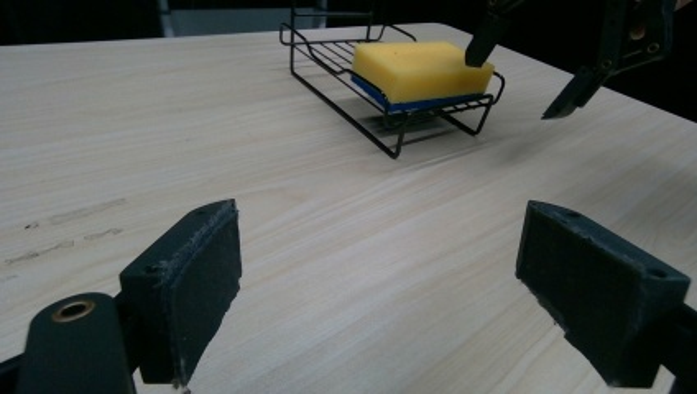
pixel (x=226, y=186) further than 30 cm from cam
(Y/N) N.
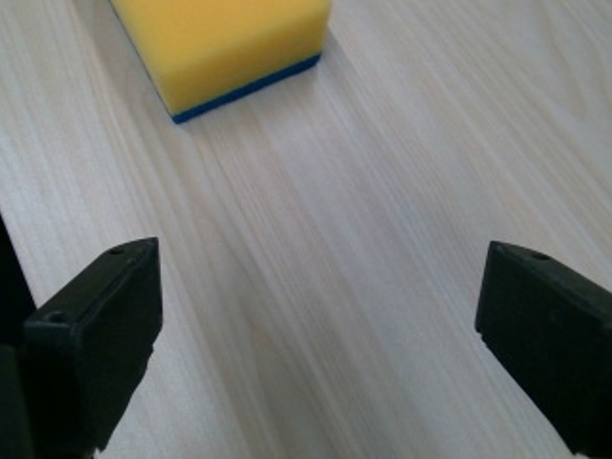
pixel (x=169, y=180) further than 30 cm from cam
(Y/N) N.
